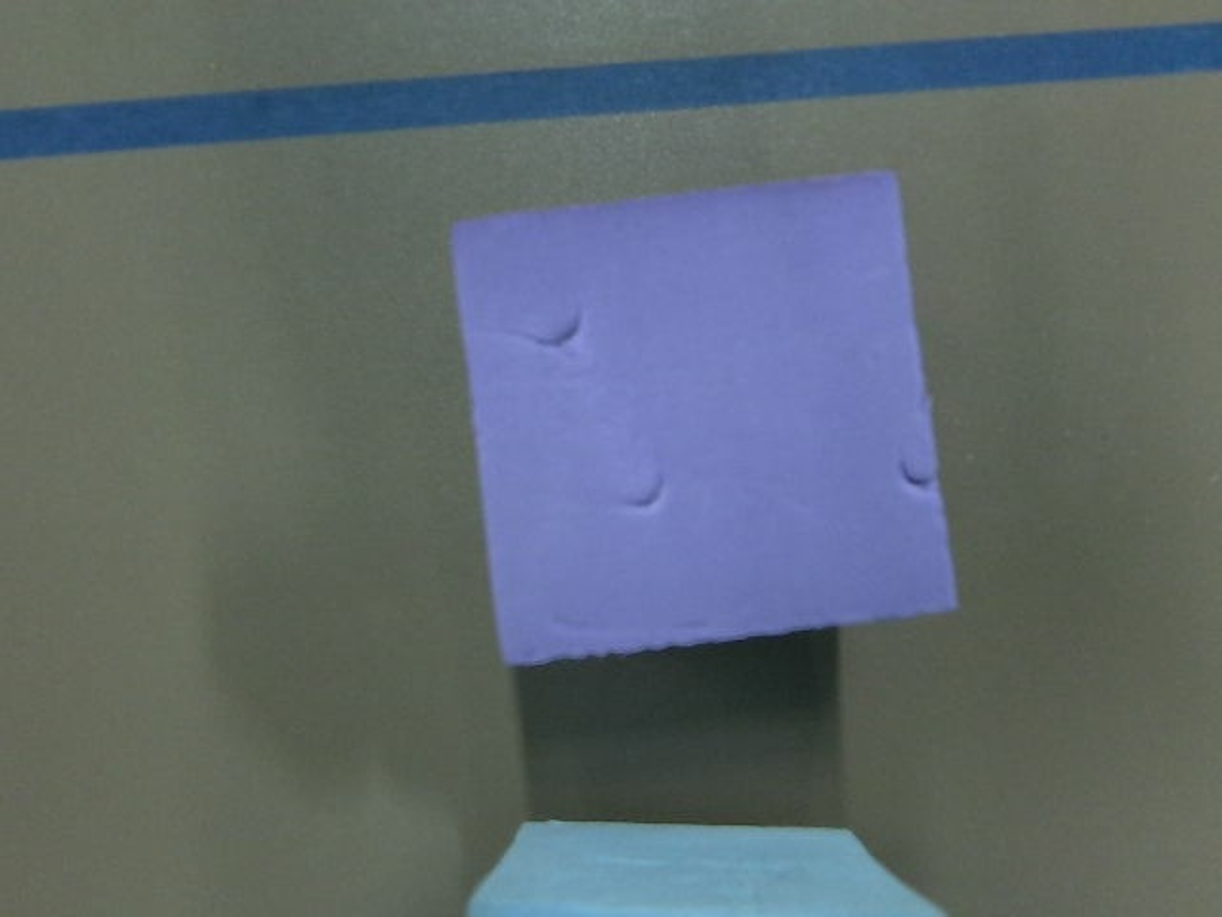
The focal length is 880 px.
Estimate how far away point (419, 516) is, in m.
0.178
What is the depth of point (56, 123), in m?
0.179
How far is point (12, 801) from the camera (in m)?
0.177
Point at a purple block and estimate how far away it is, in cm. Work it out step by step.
Location: (707, 430)
Edge pixels: (477, 443), (925, 391)
Size in the image = sqrt((925 - 477)^2 + (443 - 391)^2) = 451 px
True size: about 6.0 cm
Depth = focal length * true size / size in the image = 880 * 6.0 / 451 = 11.7 cm
